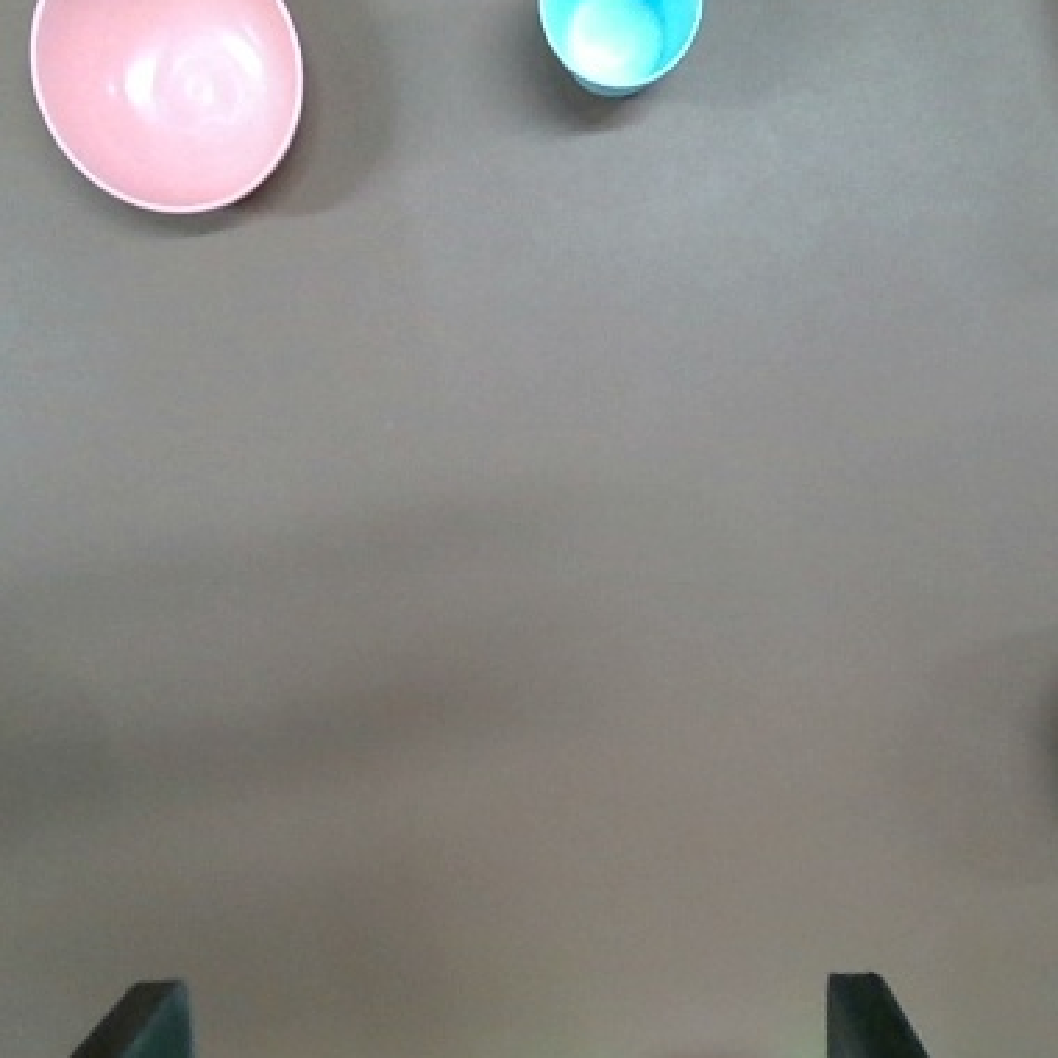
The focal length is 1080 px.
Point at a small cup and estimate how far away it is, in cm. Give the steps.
Location: (619, 1)
Edges: (541, 11), (700, 11)
Size in pixels = 700 - 541 = 159 px
True size ~ 8.1 cm
Distance from the camera = focal length * true size / size in pixels = 1080 * 8.1 / 159 = 55.0 cm
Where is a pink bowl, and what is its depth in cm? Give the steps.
Location: (168, 76)
Edges: (32, 69), (302, 69)
Size in pixels = 302 - 32 = 270 px
True size ~ 13.4 cm
Distance from the camera = focal length * true size / size in pixels = 1080 * 13.4 / 270 = 53.6 cm
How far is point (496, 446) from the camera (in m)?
0.634
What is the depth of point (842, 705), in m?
0.678
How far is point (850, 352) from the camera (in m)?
0.623
